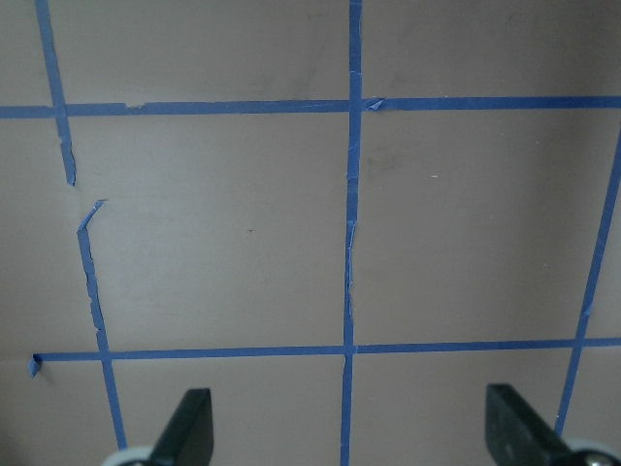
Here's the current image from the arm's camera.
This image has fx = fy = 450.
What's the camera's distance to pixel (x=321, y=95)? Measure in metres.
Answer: 0.370m or so.
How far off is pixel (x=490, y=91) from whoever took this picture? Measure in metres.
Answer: Estimated at 0.374m.
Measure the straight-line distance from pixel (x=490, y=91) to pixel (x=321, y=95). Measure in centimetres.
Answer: Around 14.0cm.
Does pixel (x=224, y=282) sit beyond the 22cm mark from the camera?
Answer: yes
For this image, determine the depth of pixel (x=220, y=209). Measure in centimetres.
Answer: Its depth is about 40.0cm.
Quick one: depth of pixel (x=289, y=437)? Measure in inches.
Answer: Around 19.3in.
